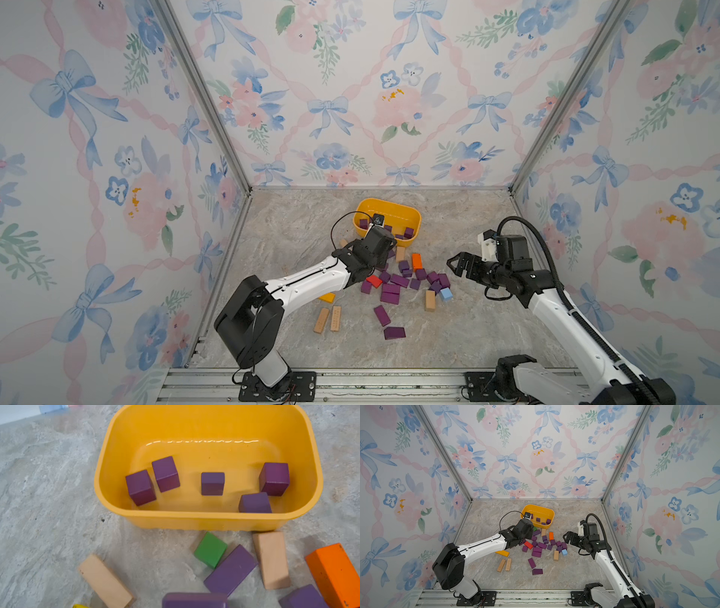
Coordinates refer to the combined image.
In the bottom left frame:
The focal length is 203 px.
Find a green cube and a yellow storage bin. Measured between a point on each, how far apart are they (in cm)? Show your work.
Green cube: at (210, 550), depth ≈ 23.6 cm
Yellow storage bin: at (209, 521), depth ≈ 21.8 cm
Difference in the image plane ≈ 3.1 cm
Depth difference = 23.6 − 21.8 = 1.8 cm
Distance = √(difference in the image plane² + depth difference²) = √(3.1² + 1.8²) = 3.6 cm
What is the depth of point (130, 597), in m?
0.221
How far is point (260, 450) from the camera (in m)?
0.299
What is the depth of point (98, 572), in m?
0.234
